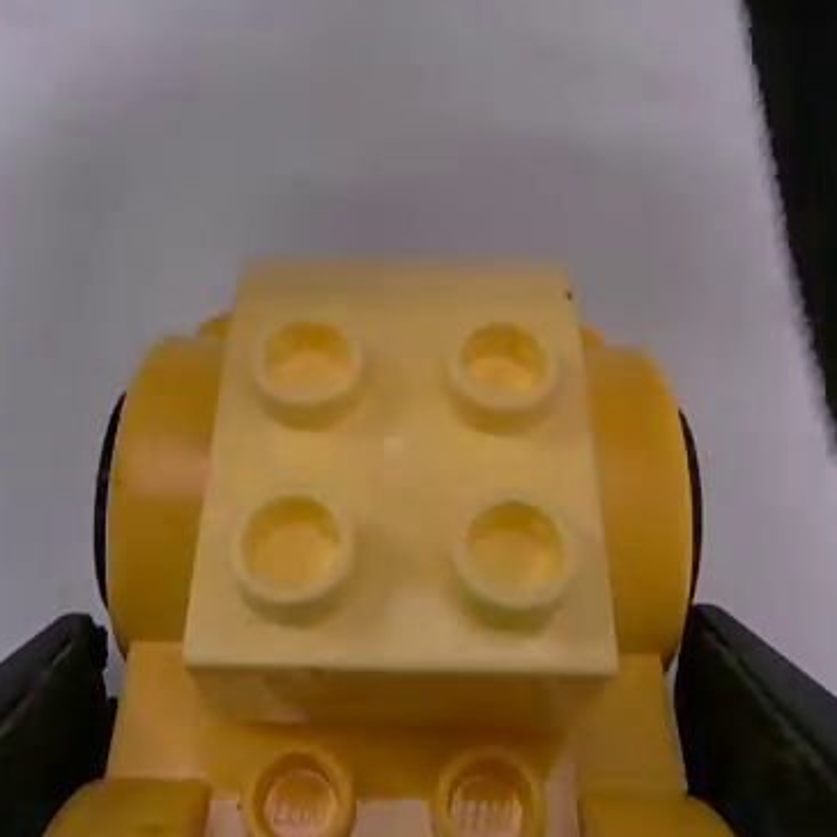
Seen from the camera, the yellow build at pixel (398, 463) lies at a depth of 7.9 centimetres.
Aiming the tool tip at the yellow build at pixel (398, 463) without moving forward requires 0.0 centimetres to the right and 2.8 centimetres up.
